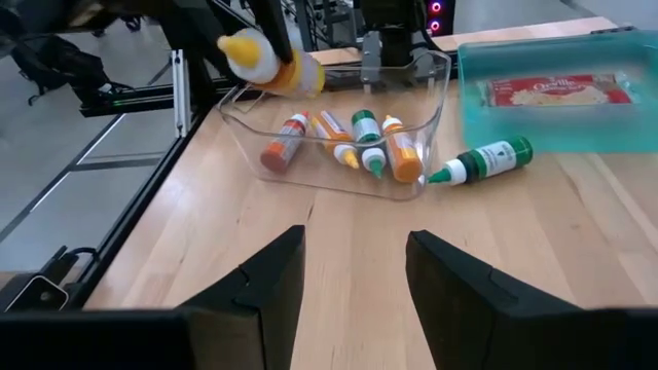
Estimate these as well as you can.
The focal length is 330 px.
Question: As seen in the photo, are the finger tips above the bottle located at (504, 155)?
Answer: No.

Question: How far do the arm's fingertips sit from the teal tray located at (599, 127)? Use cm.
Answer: About 39.2 cm from the teal tray located at (599, 127).

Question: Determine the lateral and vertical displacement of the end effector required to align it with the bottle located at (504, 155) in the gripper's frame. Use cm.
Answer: The sideways and vertical offset from the gripper's axis to the bottle located at (504, 155) is 18.4 cm to the right and 4.5 cm down.

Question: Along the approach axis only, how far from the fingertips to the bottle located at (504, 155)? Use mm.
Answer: Roughly 259 mm.

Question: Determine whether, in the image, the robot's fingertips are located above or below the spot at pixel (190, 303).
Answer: The robot's fingertips appear above the spot at pixel (190, 303) in the image.

